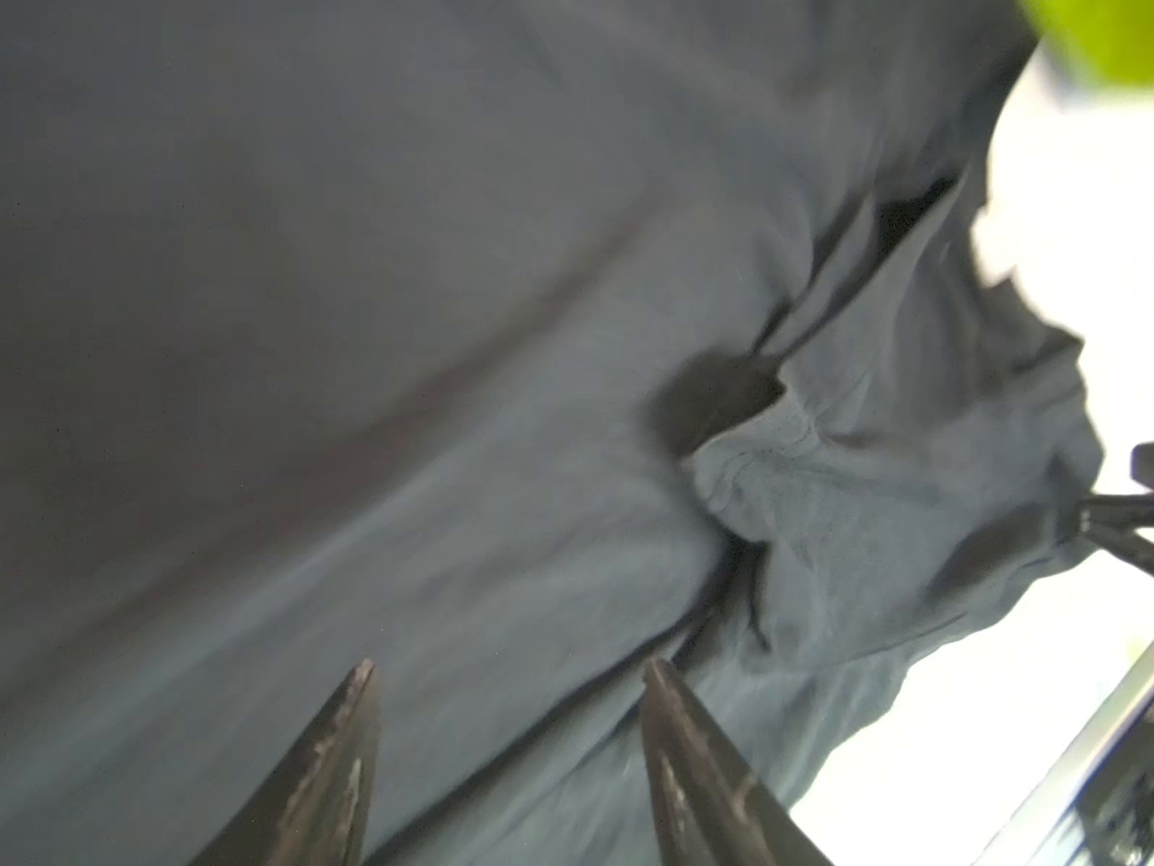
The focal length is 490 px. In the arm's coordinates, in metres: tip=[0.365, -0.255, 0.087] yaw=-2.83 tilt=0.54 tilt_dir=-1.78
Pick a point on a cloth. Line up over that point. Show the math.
Cloth: pixel (317, 302)
Going straight down, the gripper lands at: (448, 579)
Offset right in the picture ≈ -0.040 m
Offset up in the picture ≈ 0.084 m
Picture right, in the arm's axes = (cos(yaw), sin(yaw)) = (cos(-2.83), sin(-2.83)) = (-0.952, -0.307)
Picture up, in the arm's axes = (-sin(yaw), cos(yaw)) = (0.307, -0.952)
Move = offset right × picture right + offset up × picture up = -0.040 × (-0.952, -0.307) + 0.084 × (0.307, -0.952) = (0.064, -0.068) m
Goal = tip + move = (0.365, -0.255) + (0.064, -0.068) = (0.429, -0.323) m
Length of the move = √(0.064² + (-0.068)²) = 0.093 m
Lined up already (within 0.02 m)? 0.093 ≥ 0.02, so no
